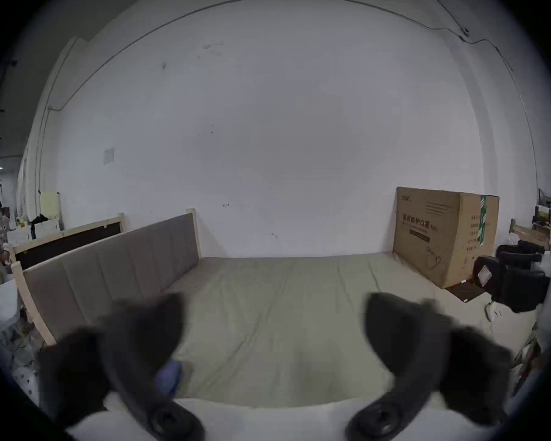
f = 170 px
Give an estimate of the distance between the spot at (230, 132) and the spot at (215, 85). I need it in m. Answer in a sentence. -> The distance separating the spot at (230, 132) and the spot at (215, 85) is roughly 0.448 m.
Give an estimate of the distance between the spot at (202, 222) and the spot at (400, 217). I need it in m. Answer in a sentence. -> The distance separating the spot at (202, 222) and the spot at (400, 217) is roughly 1.463 m.
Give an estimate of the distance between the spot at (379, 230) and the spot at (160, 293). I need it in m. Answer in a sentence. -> The distance separating the spot at (379, 230) and the spot at (160, 293) is roughly 1.467 m.
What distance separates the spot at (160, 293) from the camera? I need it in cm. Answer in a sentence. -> Along the camera's viewing axis, the spot at (160, 293) is 74.3 cm out.
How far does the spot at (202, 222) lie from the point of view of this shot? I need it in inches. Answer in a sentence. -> Looking through the camera, the spot at (202, 222) is about 48.4 in away.
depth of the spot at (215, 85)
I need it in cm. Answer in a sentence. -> The range from the camera to the spot at (215, 85) is 102.1 cm.
